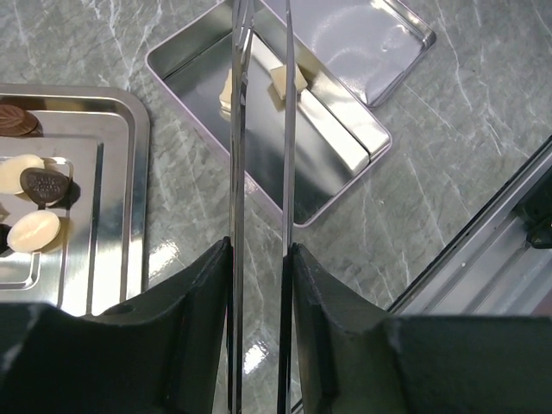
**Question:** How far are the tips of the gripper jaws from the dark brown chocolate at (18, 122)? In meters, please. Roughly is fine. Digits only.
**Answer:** 0.26

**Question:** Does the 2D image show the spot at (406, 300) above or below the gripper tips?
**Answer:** below

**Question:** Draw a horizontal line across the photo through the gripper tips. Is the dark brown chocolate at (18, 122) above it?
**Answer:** yes

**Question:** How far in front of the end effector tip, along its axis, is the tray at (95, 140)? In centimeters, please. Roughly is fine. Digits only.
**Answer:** 15

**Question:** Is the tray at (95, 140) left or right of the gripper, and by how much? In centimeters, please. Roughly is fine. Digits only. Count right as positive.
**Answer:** -16

